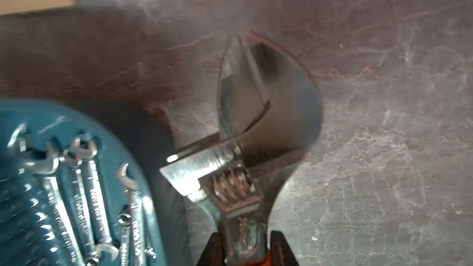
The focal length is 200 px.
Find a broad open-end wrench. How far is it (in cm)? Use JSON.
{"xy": [87, 153], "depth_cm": 16.9}
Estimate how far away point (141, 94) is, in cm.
15.4
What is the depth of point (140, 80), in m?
0.151
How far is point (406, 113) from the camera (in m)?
0.151
